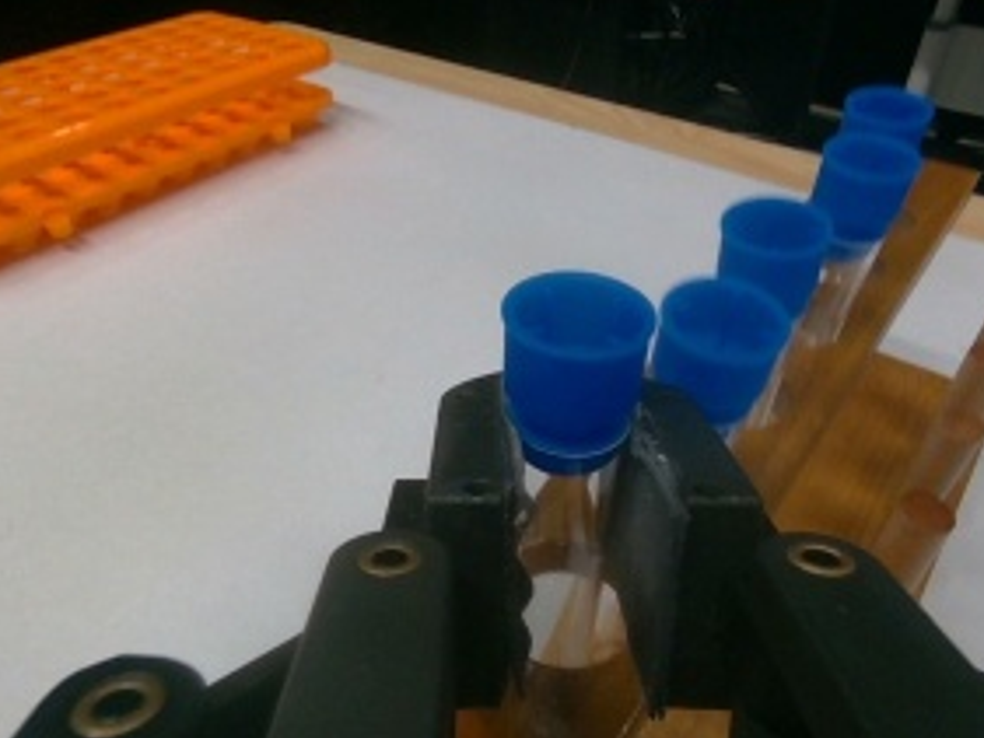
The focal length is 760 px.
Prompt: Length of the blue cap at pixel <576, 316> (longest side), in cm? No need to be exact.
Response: 2 cm

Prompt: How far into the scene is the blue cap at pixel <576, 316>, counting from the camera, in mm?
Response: 84 mm

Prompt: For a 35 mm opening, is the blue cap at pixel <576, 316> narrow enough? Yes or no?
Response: yes

